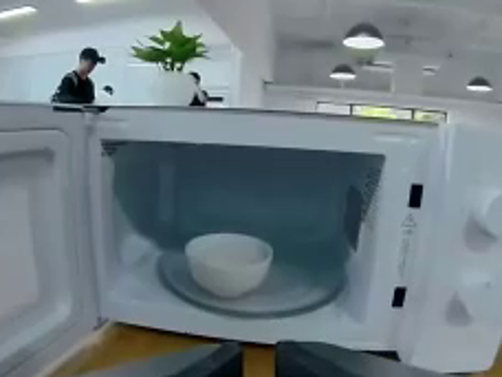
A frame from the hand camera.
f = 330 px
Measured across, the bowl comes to 89 mm.
